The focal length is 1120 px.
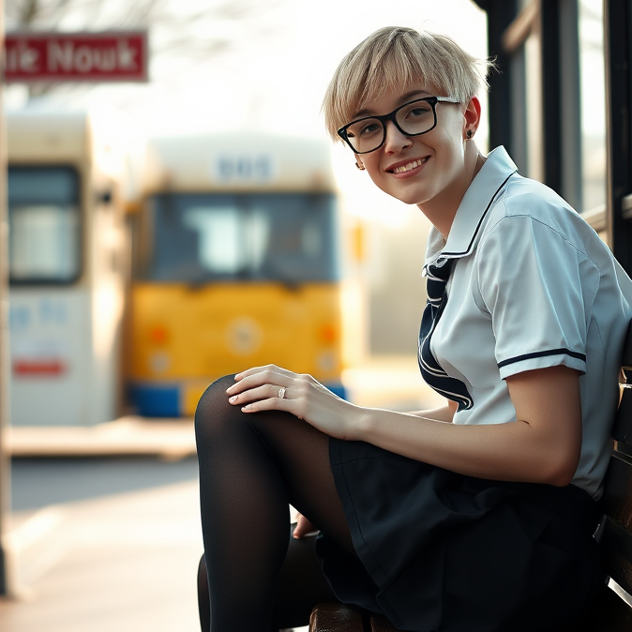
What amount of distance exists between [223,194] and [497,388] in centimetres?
914

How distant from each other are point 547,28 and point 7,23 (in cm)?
1483

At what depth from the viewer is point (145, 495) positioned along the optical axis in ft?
26.5

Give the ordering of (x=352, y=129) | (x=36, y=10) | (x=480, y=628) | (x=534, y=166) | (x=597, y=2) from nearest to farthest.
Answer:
(x=480, y=628) < (x=352, y=129) < (x=597, y=2) < (x=534, y=166) < (x=36, y=10)

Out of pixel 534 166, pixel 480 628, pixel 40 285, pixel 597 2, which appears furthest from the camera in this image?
pixel 40 285

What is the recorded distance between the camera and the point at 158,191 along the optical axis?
10982 mm

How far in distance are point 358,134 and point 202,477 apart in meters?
0.73

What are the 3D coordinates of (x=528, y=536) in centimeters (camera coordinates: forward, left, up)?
(186, -35, -37)

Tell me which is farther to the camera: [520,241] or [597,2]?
[597,2]

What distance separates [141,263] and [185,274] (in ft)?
1.51

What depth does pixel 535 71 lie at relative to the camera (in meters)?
4.27

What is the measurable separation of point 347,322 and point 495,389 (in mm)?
8913

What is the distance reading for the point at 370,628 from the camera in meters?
1.91

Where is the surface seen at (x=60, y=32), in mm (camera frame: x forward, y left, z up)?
(5489, 1254, 1391)

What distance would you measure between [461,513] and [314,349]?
29.2 ft

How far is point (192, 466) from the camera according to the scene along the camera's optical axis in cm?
971

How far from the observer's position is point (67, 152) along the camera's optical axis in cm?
1031

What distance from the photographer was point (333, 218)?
10907 millimetres

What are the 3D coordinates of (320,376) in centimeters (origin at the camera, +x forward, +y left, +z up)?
(1075, -4, -58)

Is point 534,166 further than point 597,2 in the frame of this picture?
Yes

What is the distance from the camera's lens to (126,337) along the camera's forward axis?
11.3 meters

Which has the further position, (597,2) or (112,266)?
(112,266)

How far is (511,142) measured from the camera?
504 cm
